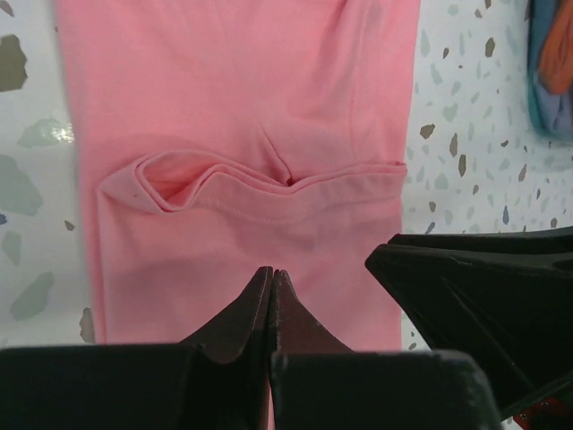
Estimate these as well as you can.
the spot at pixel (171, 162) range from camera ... 6.8 inches
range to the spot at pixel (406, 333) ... 12.1 inches
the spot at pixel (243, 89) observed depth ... 7.9 inches
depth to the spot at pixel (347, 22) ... 9.1 inches
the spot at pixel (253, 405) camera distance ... 2.6 inches
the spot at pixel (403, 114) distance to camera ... 10.6 inches
